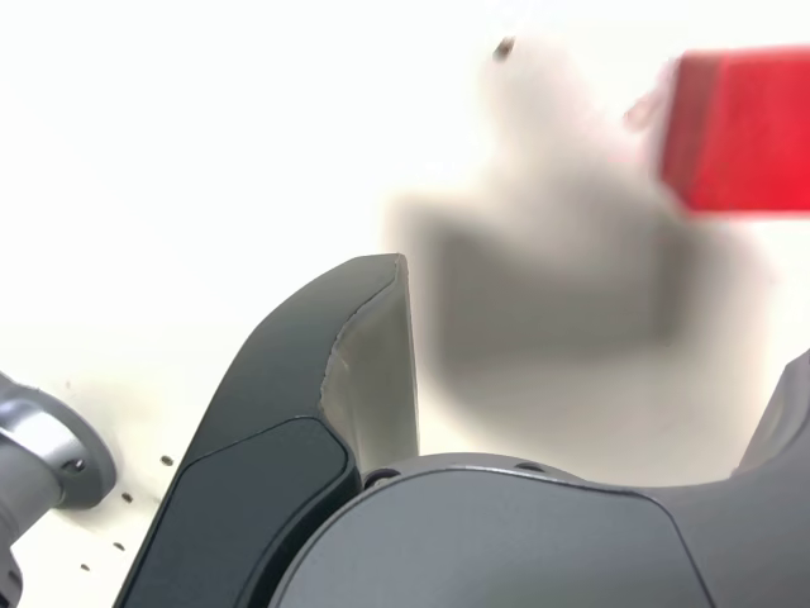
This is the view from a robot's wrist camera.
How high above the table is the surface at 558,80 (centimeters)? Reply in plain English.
It's 0.0 cm up.

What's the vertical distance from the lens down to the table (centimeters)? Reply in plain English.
It's 18.7 cm up.

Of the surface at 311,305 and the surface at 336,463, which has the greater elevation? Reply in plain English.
It's the surface at 336,463.

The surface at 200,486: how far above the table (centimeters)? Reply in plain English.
Its height is 14.9 cm.

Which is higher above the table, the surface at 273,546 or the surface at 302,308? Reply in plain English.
The surface at 273,546 is higher.

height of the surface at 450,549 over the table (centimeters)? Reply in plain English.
Its height is 15.3 cm.

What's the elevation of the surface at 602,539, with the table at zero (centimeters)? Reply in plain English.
Its height is 15.0 cm.

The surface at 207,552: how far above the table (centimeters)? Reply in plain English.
Its height is 15.7 cm.

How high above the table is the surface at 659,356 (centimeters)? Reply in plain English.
It's 0.0 cm up.

